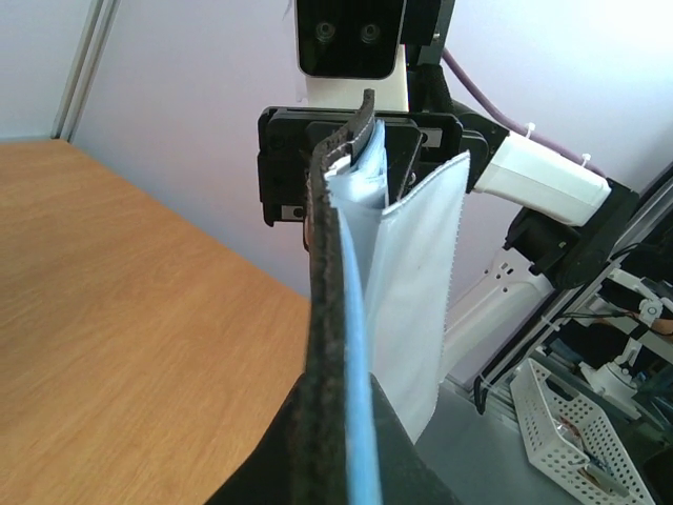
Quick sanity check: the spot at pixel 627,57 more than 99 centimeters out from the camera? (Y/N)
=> N.
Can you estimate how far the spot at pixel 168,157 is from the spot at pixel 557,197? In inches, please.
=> Roughly 27.8 inches.
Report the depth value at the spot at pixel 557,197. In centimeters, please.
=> Roughly 39.0 centimeters.
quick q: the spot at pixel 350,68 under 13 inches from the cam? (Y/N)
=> Y.
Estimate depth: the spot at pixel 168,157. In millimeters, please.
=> Roughly 820 millimeters.
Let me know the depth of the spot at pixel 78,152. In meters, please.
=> Roughly 0.806 meters.
